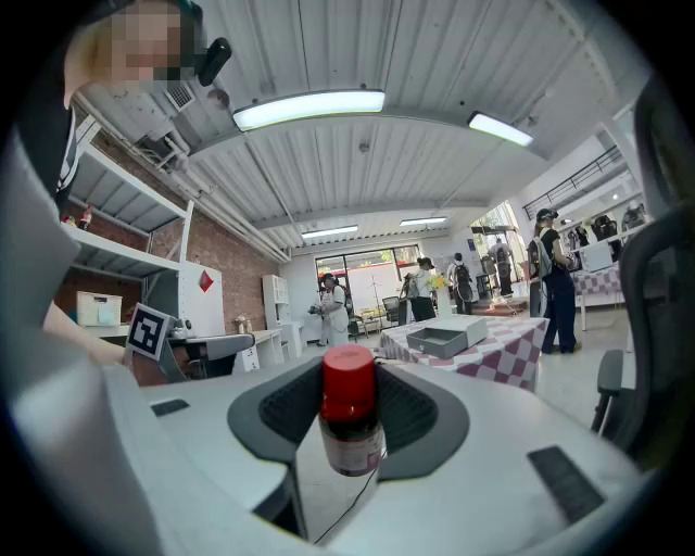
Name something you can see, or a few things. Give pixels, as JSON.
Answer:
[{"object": "small bottle", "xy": [350, 425]}, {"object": "box", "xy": [445, 340]}]

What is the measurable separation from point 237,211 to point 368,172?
2.438 metres

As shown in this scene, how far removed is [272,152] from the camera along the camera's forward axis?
1698 millimetres

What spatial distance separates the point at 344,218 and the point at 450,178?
2.426 meters

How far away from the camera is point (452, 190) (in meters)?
3.049

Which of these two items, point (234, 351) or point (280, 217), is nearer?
point (234, 351)

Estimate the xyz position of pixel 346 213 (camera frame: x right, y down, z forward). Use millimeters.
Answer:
(1, -1211, 3219)

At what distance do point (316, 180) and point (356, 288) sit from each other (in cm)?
324.6

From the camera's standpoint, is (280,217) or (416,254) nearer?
(280,217)

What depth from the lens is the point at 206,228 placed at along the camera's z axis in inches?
79.10

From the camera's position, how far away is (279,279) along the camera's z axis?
4103 mm

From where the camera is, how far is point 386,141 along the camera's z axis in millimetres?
1808

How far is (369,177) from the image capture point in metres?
2.512

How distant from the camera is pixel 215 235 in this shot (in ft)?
7.272

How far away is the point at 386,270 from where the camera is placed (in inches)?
196.21

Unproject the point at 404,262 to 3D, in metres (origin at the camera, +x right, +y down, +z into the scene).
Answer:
(1.797, -0.330, 4.942)

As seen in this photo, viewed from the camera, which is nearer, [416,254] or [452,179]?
[452,179]

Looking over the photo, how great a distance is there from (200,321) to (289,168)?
2.182 m
